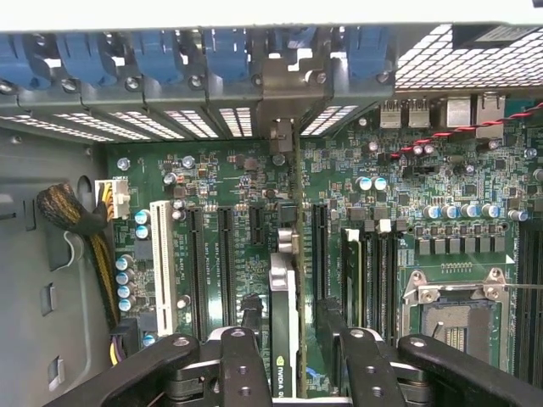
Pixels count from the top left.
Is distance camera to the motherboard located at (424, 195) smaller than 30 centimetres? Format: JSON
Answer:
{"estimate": true}
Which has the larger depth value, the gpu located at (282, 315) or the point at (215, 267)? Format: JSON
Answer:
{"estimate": "point at (215, 267)"}
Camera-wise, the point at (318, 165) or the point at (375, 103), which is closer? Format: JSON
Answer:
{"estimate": "point at (375, 103)"}
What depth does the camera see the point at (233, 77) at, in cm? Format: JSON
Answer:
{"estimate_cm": 10.3}
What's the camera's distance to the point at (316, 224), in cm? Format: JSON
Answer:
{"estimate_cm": 22.1}
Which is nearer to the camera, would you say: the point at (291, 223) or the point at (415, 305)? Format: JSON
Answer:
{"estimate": "point at (291, 223)"}
